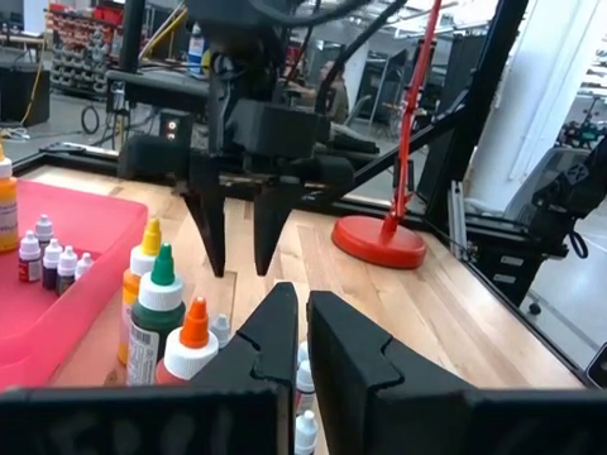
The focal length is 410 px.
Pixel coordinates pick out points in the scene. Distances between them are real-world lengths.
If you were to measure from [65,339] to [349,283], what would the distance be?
13.32 inches

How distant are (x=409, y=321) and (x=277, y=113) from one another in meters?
0.323

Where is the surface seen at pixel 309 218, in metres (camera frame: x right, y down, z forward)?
(0.008, -0.016, 0.711)

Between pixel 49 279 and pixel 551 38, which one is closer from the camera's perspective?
pixel 49 279

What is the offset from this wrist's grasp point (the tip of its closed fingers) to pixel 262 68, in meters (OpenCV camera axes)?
(-0.030, -0.130, 0.173)

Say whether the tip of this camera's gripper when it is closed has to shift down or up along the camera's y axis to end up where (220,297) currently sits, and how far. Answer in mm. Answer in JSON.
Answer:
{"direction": "down", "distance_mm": 57}

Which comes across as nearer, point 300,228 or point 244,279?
point 244,279

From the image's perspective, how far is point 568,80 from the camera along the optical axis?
3.318 m

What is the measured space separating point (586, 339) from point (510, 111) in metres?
2.073

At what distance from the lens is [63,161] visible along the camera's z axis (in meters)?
0.692

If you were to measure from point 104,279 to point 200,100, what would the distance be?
721mm

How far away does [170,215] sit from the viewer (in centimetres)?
59.8

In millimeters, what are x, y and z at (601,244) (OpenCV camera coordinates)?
(2459, 142, 3587)

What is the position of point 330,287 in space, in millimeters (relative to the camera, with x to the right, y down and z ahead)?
(32, 75, 513)

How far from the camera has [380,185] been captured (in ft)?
2.647

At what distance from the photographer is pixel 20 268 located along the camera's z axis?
1.233 ft

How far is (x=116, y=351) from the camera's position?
323 mm

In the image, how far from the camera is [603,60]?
3619 millimetres

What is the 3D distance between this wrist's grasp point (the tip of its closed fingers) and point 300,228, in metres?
0.555

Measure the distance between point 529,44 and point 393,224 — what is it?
136.28 inches

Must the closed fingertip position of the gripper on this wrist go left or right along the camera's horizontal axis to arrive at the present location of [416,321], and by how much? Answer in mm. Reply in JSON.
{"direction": "right", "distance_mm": 130}

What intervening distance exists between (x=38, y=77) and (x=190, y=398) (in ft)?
13.770

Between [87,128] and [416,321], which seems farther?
[87,128]

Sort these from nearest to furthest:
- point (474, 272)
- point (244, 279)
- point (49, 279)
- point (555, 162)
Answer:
point (49, 279) → point (244, 279) → point (474, 272) → point (555, 162)

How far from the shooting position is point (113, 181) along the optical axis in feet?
2.241

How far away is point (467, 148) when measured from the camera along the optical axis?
76.5cm

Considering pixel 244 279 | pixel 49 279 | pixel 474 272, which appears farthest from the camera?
pixel 474 272
